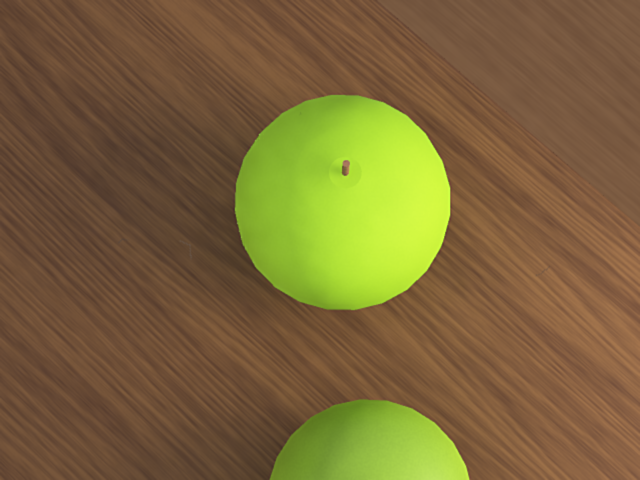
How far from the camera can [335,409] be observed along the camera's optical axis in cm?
49.1

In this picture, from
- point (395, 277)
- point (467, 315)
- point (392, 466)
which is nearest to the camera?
point (392, 466)

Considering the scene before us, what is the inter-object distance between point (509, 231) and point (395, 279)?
2.99 inches

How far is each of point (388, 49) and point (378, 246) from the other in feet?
0.39

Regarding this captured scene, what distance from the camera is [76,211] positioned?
1.829 feet

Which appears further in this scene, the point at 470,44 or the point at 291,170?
the point at 470,44

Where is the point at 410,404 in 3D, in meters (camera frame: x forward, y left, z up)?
(0.539, -0.034, -0.062)

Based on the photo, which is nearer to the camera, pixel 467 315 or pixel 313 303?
pixel 313 303

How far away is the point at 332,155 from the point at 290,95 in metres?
0.09

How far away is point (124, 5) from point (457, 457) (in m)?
0.23

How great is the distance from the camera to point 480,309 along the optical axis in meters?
0.55

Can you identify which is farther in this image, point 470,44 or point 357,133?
point 470,44

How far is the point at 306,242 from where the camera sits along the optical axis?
48.9 centimetres

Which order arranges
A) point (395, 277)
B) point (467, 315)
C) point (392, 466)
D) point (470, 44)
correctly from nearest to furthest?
point (392, 466), point (395, 277), point (467, 315), point (470, 44)

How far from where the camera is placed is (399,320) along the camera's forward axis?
0.55 meters

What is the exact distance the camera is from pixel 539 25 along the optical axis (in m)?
1.24

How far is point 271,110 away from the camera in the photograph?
569 mm

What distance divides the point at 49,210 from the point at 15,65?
63 millimetres

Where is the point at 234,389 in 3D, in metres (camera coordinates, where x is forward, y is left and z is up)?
(0.540, 0.032, -0.057)

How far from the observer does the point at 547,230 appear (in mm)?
558

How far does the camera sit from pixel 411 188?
492 mm

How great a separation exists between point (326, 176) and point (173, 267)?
0.09 meters

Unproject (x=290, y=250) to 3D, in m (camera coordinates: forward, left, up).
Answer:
(0.492, 0.010, -0.004)
